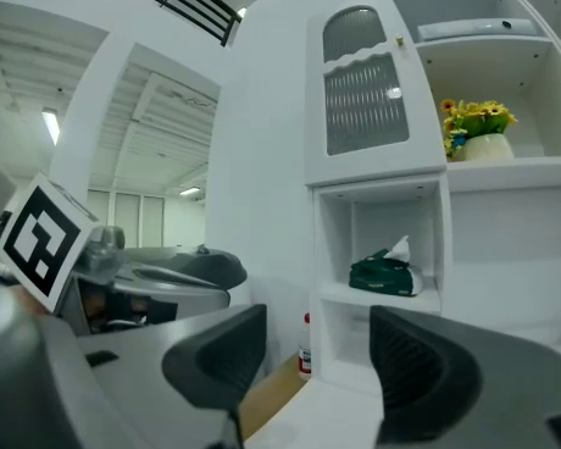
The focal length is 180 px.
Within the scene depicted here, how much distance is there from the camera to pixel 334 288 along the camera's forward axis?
1.394 ft

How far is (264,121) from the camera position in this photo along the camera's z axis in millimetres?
926

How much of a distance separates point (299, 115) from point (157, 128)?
2641 mm

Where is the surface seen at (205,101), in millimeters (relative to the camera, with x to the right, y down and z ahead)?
(-908, -1385, 1849)

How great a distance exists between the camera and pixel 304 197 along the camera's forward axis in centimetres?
73.5

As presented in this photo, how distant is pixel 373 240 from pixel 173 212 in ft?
21.57

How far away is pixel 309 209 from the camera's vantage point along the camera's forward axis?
430mm

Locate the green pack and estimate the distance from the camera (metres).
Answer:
(383, 272), 0.341 metres

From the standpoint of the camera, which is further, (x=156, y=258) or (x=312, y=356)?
(x=156, y=258)

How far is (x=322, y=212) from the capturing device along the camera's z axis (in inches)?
16.58

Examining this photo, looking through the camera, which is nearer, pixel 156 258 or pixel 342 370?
pixel 342 370

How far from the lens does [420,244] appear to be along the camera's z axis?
0.44 m

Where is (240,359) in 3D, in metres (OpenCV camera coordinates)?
(-0.020, 0.063, 0.077)

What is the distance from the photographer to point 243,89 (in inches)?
43.56

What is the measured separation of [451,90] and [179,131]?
3122 millimetres

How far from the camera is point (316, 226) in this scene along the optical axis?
16.37 inches

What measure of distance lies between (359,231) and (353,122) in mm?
351

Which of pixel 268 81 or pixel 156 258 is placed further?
pixel 268 81
